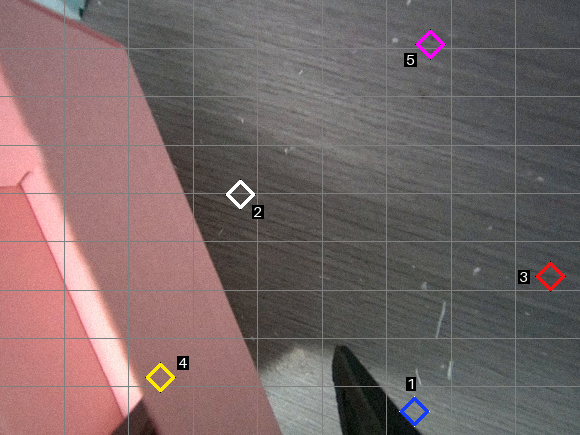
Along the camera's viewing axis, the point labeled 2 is 11.2 centimeters out.
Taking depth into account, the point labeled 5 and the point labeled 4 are 14.6 centimeters apart.
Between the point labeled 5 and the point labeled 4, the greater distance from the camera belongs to the point labeled 5.
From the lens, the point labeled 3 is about 11.2 centimeters away.
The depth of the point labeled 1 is 11.8 centimeters.
